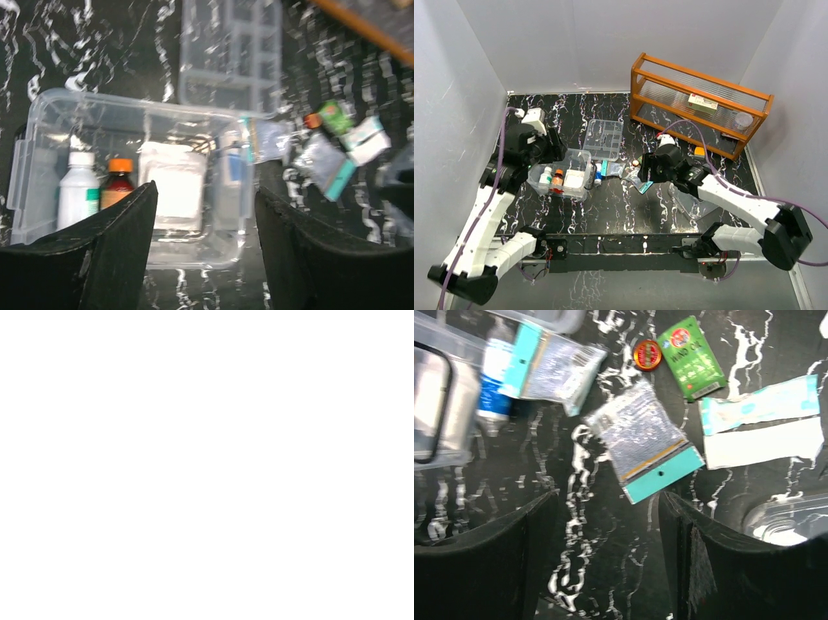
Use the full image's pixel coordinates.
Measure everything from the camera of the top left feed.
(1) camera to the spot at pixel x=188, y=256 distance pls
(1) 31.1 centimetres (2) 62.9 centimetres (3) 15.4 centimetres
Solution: (1)
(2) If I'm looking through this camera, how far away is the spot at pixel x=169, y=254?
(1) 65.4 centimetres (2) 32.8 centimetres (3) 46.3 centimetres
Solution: (2)
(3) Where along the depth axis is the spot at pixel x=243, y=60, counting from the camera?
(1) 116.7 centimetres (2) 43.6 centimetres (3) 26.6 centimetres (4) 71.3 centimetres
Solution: (2)
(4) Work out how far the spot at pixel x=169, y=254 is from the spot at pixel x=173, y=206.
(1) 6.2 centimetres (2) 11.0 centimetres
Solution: (1)
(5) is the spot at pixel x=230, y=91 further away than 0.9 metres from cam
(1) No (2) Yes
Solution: (1)
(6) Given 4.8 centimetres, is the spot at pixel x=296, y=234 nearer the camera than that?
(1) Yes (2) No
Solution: (2)
